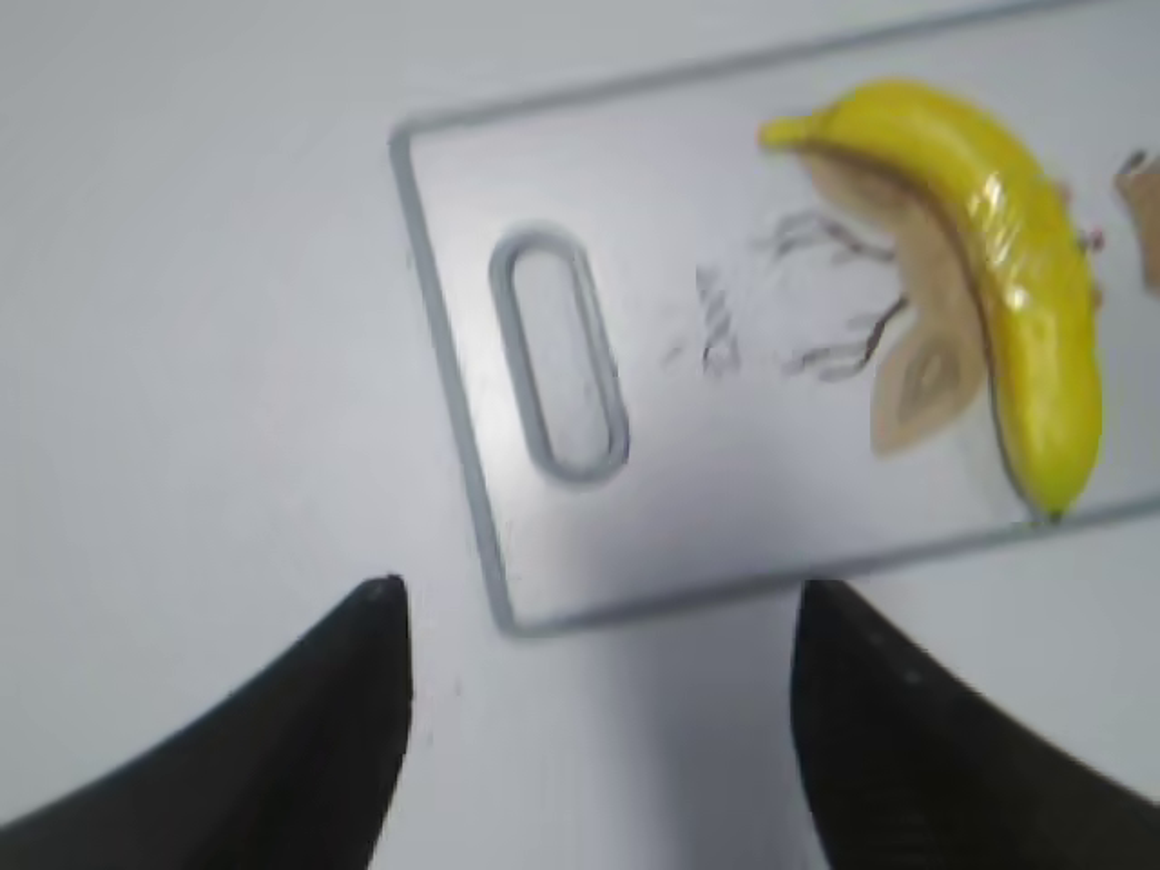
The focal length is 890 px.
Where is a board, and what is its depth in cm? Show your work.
Location: (544, 580)
Opposite edges: (769, 52), (873, 567)
Size in pixels = sqrt((873 - 769)**2 + (567 - 52)**2) = 525 px
True size ~ 21.7 cm
Distance from the camera = focal length * true size / size in pixels = 890 * 21.7 / 525 = 36.8 cm
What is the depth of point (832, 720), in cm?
10.3
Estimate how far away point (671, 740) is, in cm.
34.6
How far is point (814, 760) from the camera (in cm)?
11.1
